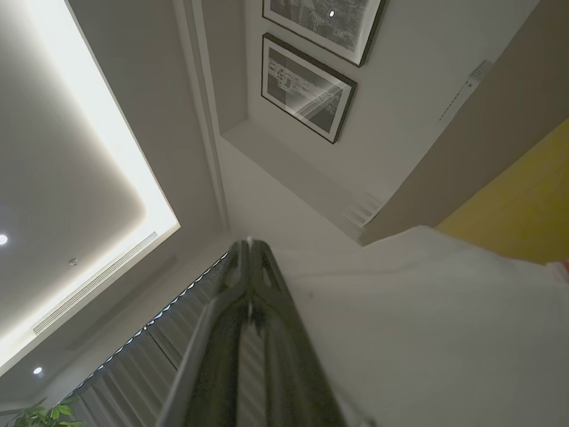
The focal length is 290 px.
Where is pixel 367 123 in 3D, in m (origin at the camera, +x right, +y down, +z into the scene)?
(0.425, -0.471, 1.591)

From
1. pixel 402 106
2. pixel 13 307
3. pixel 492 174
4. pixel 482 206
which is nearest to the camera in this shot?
pixel 482 206

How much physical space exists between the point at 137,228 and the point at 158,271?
846 millimetres

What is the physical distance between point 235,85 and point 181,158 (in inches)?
30.46

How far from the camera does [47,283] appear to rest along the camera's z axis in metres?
2.087

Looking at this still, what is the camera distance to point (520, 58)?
0.798m

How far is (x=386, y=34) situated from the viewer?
4.096 ft

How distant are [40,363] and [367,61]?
3703 millimetres

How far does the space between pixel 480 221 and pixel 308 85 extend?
1.162m

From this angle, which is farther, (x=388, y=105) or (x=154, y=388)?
(x=154, y=388)

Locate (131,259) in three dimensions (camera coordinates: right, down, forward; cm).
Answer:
(-145.9, 43.7, 258.8)

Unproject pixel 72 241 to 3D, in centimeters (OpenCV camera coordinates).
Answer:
(-165.2, 21.6, 204.6)

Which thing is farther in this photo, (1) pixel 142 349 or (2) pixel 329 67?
(1) pixel 142 349

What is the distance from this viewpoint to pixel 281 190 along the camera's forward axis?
2.090 m

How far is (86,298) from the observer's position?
94.25 inches

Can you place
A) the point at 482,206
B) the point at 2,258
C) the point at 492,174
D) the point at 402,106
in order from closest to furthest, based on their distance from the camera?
1. the point at 482,206
2. the point at 492,174
3. the point at 402,106
4. the point at 2,258

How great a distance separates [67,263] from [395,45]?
8.596 feet

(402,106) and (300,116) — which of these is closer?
(402,106)

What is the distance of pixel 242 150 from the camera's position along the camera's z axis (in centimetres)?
214.6

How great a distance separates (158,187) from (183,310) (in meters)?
1.680

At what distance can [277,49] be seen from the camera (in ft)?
5.415

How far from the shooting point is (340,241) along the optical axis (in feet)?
6.373

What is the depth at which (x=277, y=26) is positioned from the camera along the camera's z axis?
5.153 ft
